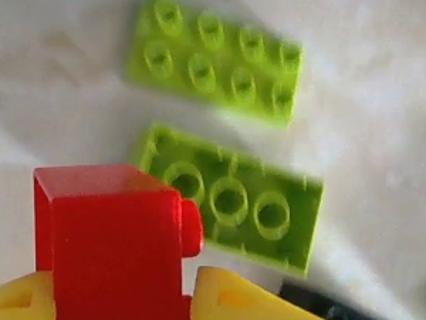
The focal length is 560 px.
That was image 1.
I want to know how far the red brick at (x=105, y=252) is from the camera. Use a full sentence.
The red brick at (x=105, y=252) sits 8.0 cm from the camera.

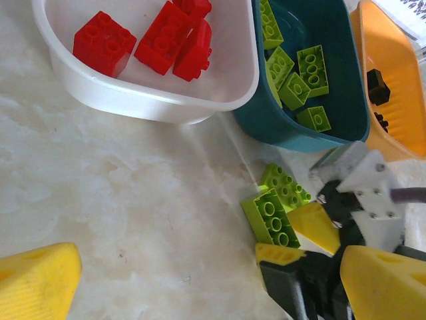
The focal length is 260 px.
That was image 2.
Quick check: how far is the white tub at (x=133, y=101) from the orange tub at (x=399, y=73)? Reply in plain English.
Straight-line distance, the white tub at (x=133, y=101) to the orange tub at (x=399, y=73): 48.3 cm.

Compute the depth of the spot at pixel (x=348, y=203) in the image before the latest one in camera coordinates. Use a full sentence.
The camera sees the spot at pixel (x=348, y=203) in the image before the latest one at a depth of 22.9 cm.

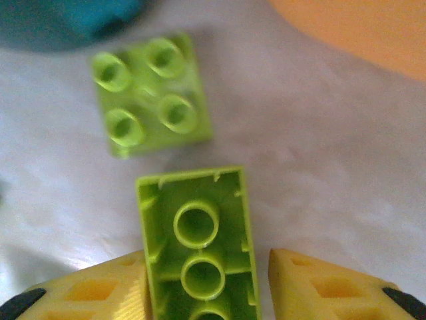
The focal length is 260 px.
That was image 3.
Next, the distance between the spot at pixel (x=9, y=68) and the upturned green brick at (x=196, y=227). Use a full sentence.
Measured in 3D, the distance from the spot at pixel (x=9, y=68) to the upturned green brick at (x=196, y=227) is 9.4 cm.

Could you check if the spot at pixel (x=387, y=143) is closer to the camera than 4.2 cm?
no

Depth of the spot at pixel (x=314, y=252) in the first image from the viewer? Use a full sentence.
The z-distance from the camera to the spot at pixel (x=314, y=252) in the first image is 22.2 cm.

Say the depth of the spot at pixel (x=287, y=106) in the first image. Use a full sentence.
The distance between the lens and the spot at pixel (x=287, y=106) in the first image is 20.6 cm.

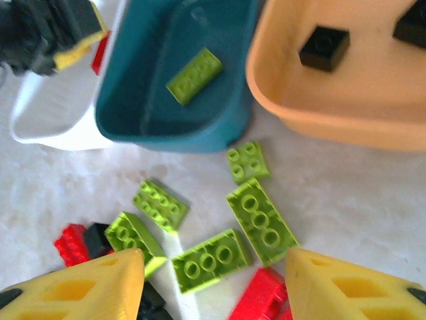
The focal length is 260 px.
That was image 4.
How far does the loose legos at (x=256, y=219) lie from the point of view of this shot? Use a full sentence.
Measured from the camera, the loose legos at (x=256, y=219) is 21.3 cm away.

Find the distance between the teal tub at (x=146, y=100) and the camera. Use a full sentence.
The teal tub at (x=146, y=100) lies at roughly 32.6 cm from the camera.

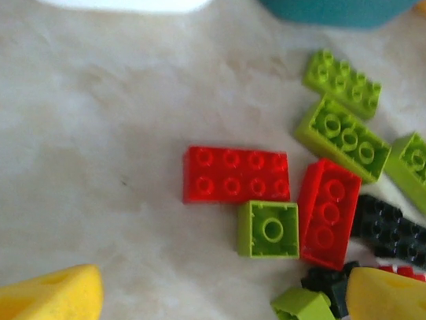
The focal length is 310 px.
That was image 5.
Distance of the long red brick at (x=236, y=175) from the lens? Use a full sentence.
From the viewpoint of this photo, the long red brick at (x=236, y=175) is 17.9 cm away.

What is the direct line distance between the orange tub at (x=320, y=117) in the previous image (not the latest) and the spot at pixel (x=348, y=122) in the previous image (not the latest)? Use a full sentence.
The direct distance between the orange tub at (x=320, y=117) in the previous image (not the latest) and the spot at pixel (x=348, y=122) in the previous image (not the latest) works out to 1.7 cm.

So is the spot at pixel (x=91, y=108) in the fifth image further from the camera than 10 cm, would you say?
yes

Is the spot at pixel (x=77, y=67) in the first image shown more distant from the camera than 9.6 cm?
yes

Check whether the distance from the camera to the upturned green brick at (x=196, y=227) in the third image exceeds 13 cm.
no

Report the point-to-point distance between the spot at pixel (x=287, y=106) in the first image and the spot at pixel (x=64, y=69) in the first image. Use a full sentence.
Between the spot at pixel (x=287, y=106) in the first image and the spot at pixel (x=64, y=69) in the first image, the distance is 8.0 cm.

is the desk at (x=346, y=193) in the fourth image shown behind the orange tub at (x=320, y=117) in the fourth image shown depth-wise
yes

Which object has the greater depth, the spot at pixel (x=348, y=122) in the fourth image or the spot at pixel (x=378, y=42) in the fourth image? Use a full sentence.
Of the spot at pixel (x=348, y=122) in the fourth image and the spot at pixel (x=378, y=42) in the fourth image, the one sitting further away is the spot at pixel (x=378, y=42) in the fourth image.

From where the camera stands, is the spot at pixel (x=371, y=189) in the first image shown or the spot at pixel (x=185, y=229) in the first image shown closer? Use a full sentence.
Depth-wise, of the spot at pixel (x=371, y=189) in the first image shown and the spot at pixel (x=185, y=229) in the first image shown, the nearer is the spot at pixel (x=185, y=229) in the first image shown.

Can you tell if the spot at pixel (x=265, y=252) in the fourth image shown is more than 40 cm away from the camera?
no

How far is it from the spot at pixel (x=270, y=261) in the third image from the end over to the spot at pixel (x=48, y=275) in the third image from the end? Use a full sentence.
The estimated distance from the spot at pixel (x=48, y=275) in the third image from the end to the spot at pixel (x=270, y=261) in the third image from the end is 8.7 cm.

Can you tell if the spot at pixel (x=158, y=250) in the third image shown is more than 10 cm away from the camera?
no

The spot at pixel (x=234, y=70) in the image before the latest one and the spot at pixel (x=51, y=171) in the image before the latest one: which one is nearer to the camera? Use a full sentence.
When the spot at pixel (x=234, y=70) in the image before the latest one and the spot at pixel (x=51, y=171) in the image before the latest one are compared by distance to the camera, the closer is the spot at pixel (x=234, y=70) in the image before the latest one.

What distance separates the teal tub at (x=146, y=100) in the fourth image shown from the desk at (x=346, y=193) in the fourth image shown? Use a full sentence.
As the crow flies, the teal tub at (x=146, y=100) in the fourth image shown to the desk at (x=346, y=193) in the fourth image shown is 24.6 cm.

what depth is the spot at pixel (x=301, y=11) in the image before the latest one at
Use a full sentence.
The estimated depth of the spot at pixel (x=301, y=11) in the image before the latest one from the camera is 26.1 cm.

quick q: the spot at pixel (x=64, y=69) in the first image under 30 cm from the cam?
yes

